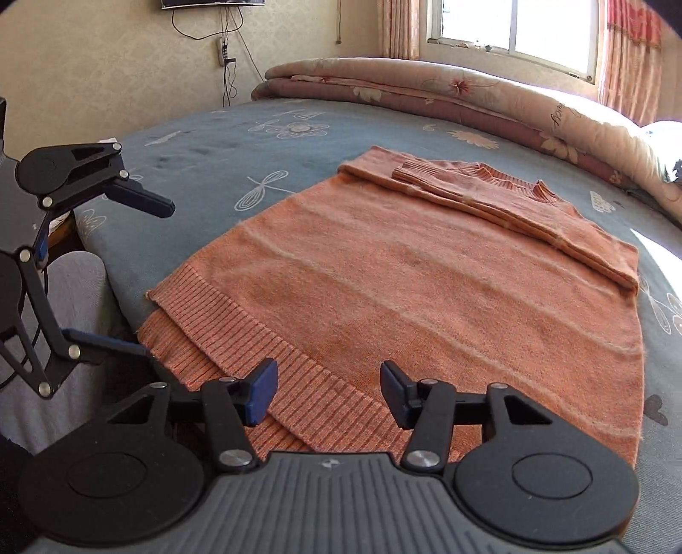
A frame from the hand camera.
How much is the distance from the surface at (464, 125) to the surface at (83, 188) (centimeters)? 106.5 centimeters
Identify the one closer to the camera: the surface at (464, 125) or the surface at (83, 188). the surface at (83, 188)
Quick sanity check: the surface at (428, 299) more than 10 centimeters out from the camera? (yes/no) yes
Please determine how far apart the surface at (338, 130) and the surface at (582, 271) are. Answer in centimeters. 64.3 centimeters
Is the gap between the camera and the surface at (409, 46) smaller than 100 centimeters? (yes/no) no
